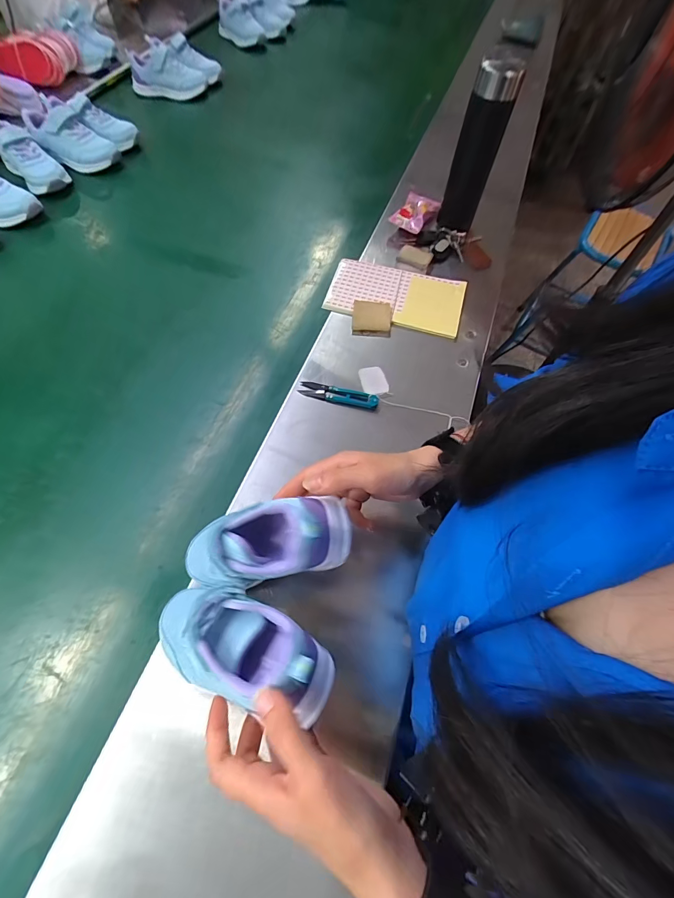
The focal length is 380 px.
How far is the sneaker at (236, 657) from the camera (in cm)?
30.3
